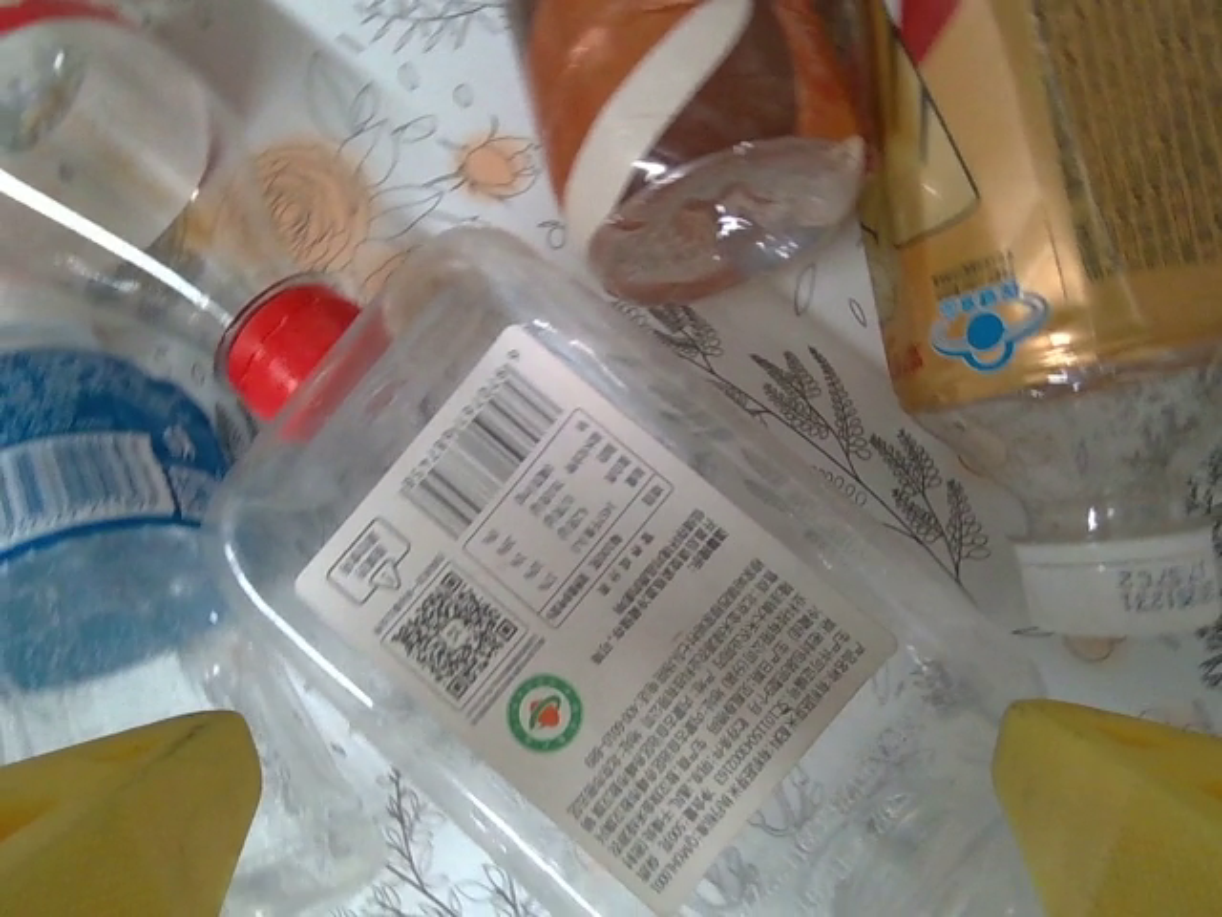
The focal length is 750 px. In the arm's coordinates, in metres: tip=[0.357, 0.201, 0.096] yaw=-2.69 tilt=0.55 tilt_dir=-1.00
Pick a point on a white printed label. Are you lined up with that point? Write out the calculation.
White printed label: at (611, 667)
Where the gripper would land: (637, 691)
Offset right in the picture ≈ -0.004 m
Offset up in the picture ≈ 0.004 m
Picture right, in the arm's axes = (cos(yaw), sin(yaw)) = (cos(-2.69), sin(-2.69)) = (-0.900, -0.436)
Picture up, in the arm's axes = (-sin(yaw), cos(yaw)) = (0.436, -0.900)
Move = offset right × picture right + offset up × picture up = -0.004 × (-0.900, -0.436) + 0.004 × (0.436, -0.900) = (0.005, -0.002) m
New position = tip + move = (0.357, 0.201) + (0.005, -0.002) = (0.362, 0.199) m
Distance to move = √(0.005² + (-0.002)²) = 0.005 m
Lined up (within 0.02 m)? 0.005 < 0.02, so yes
